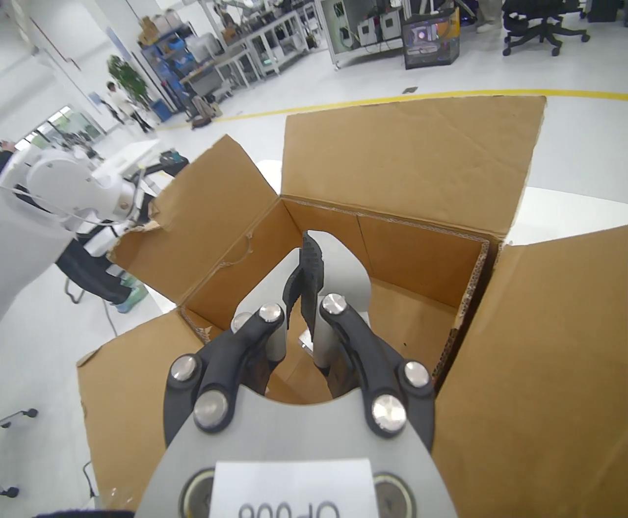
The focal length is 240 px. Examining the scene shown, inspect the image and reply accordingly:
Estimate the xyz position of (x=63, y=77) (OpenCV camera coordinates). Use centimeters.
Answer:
(-493.6, -350.6, 428.9)

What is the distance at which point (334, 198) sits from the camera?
1.045 feet

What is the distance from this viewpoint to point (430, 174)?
0.234 metres

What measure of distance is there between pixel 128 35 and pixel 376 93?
4795 millimetres

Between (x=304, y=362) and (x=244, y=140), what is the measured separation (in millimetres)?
3068

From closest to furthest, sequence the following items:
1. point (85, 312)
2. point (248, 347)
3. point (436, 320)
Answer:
point (248, 347), point (436, 320), point (85, 312)

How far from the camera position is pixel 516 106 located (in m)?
0.181

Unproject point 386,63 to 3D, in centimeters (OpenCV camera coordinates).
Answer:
(97.9, -222.5, 270.4)

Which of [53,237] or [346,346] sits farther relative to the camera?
[53,237]

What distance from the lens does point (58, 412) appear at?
130.0 centimetres

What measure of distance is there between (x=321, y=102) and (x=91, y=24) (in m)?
5.507

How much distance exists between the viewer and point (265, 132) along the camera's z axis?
2.799 meters

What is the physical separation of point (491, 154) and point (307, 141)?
227 mm

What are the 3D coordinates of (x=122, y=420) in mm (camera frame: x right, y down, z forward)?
(-159, 151, 192)

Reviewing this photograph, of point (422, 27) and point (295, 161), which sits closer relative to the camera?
point (295, 161)

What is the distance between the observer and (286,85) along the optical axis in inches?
144.38

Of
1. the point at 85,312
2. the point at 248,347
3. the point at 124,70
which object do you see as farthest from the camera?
the point at 124,70

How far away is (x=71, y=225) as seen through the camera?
0.336m

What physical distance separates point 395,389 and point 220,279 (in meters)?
0.322

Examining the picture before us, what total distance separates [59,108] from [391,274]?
725.0 centimetres

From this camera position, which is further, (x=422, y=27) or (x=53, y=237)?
(x=422, y=27)

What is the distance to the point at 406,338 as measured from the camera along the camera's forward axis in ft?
1.065

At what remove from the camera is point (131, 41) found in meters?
3.975
